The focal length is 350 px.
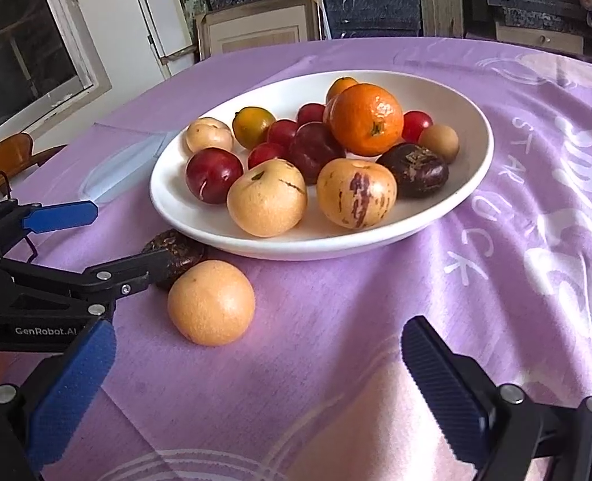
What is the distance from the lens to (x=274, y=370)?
0.522 ft

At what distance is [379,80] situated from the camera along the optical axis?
0.314 meters

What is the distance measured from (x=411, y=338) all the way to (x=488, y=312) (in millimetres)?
76

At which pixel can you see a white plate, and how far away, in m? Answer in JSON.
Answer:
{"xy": [438, 204], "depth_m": 0.160}

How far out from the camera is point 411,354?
0.106 m

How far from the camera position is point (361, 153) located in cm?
20.8

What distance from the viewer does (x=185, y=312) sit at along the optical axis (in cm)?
16.0

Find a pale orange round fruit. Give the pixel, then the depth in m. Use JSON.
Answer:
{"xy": [211, 301], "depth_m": 0.162}

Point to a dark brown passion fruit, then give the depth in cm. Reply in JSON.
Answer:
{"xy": [183, 255], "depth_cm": 20.2}

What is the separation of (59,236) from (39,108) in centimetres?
125.0

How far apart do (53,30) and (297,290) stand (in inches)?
62.32

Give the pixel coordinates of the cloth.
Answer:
[574,276]

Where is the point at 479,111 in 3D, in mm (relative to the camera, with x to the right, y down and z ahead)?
(140, -93, 223)

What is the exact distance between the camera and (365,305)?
176 millimetres

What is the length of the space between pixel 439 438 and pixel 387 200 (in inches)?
4.67

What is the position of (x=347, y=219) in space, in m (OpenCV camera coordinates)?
(0.027, -0.011, 0.183)

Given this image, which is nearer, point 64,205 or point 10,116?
point 64,205

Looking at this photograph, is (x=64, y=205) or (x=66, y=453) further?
(x=64, y=205)

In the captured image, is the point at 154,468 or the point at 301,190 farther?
the point at 301,190

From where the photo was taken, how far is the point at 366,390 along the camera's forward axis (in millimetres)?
142

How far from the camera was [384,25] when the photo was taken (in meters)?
1.150
